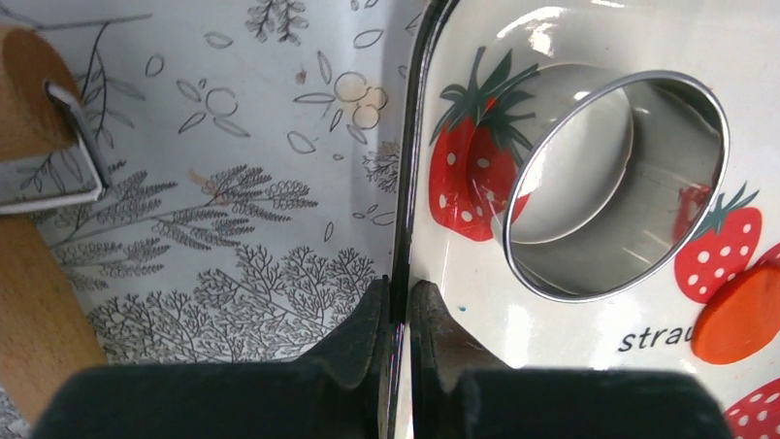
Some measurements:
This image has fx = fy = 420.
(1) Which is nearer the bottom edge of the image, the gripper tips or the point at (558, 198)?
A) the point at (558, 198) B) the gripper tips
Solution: B) the gripper tips
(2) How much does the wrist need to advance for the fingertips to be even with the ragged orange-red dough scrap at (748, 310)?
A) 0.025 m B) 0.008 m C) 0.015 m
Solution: A) 0.025 m
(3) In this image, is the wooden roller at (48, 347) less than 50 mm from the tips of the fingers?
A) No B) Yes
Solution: A) No
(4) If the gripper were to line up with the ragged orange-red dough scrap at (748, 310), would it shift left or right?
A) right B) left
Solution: A) right
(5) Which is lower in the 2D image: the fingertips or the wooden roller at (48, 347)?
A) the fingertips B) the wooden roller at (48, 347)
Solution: B) the wooden roller at (48, 347)
